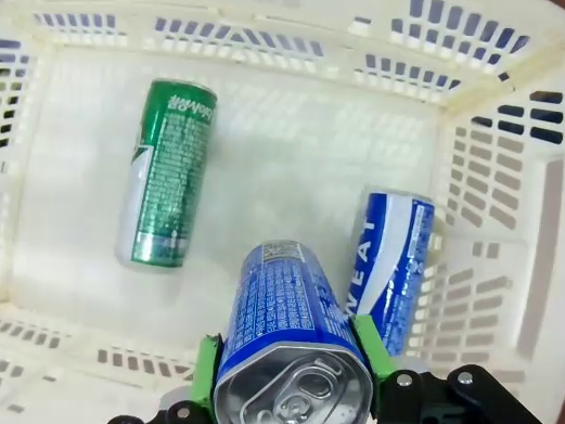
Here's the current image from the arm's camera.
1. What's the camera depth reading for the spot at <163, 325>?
11.7 inches.
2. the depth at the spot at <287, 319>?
4.6 inches.
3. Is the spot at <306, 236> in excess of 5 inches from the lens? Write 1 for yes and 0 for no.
1
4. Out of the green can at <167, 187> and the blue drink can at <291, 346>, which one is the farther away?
The green can.
